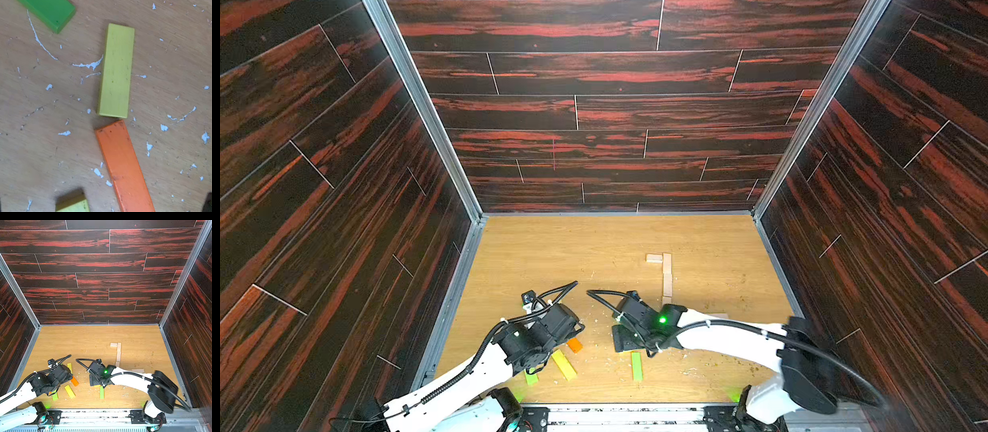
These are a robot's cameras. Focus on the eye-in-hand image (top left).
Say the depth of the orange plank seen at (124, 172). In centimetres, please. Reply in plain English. The camera is separated from the orange plank seen at (124, 172) by 20 cm.
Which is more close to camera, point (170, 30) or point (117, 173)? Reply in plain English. Looking at point (170, 30) and point (117, 173), the camera sits closer to point (117, 173).
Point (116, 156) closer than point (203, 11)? yes
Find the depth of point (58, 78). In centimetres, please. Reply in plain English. From the lens, point (58, 78) is about 21 cm away.
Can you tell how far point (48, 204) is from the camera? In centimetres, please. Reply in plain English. The distance from the camera to point (48, 204) is 20 cm.
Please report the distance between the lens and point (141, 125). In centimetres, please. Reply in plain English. The distance from the camera to point (141, 125) comes out to 22 cm.
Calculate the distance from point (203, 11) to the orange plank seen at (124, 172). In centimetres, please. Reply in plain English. Between point (203, 11) and the orange plank seen at (124, 172), the distance is 20 cm.
